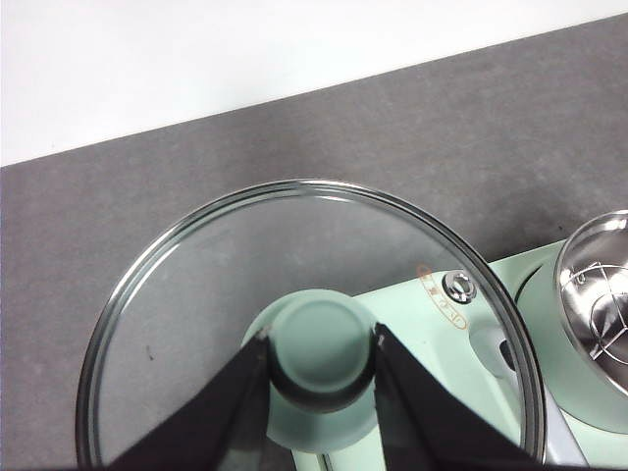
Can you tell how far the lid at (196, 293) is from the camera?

18.7 cm

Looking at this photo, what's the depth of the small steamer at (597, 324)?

37.1 cm

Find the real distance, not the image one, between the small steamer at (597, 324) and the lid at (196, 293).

33.8 cm

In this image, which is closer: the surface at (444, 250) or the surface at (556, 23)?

the surface at (444, 250)

